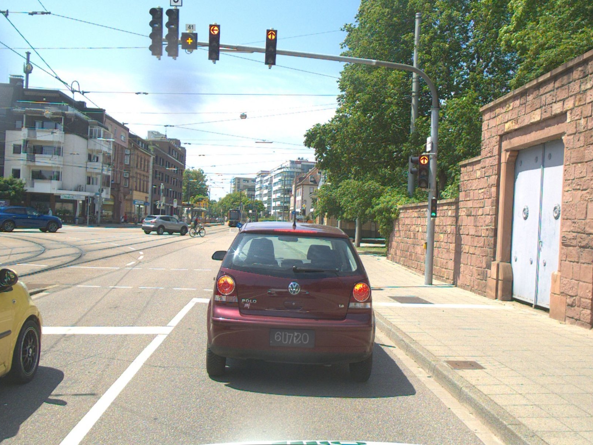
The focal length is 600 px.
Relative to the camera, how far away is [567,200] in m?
9.49

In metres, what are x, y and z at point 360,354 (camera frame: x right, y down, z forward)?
(0.57, 1.13, 5.39)

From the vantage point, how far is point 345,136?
26.4 metres

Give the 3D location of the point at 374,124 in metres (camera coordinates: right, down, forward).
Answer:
(3.34, -4.01, 25.64)

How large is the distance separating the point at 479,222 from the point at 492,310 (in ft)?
11.7

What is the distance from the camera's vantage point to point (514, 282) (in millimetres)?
12047

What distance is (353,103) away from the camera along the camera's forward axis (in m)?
27.5

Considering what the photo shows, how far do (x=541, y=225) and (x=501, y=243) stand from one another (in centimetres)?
130

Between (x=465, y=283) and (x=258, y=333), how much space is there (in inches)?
392

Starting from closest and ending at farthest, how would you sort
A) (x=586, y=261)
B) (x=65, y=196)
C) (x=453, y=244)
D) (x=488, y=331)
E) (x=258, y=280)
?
(x=258, y=280)
(x=488, y=331)
(x=586, y=261)
(x=453, y=244)
(x=65, y=196)

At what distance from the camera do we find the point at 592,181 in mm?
8784

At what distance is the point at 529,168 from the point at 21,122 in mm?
69593

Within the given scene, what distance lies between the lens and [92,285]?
12785 millimetres

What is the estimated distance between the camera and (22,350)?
17.2 ft

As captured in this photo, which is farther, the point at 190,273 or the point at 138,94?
the point at 138,94

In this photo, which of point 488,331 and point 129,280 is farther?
point 129,280

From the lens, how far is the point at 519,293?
11.9 m

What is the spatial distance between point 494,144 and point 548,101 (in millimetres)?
2447

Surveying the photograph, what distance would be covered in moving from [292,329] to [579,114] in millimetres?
6257

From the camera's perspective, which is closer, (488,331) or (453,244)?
(488,331)

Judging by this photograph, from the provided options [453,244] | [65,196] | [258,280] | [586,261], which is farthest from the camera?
[65,196]

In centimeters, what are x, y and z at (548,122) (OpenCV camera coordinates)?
(438, -167, 1048)

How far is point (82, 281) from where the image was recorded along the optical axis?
529 inches
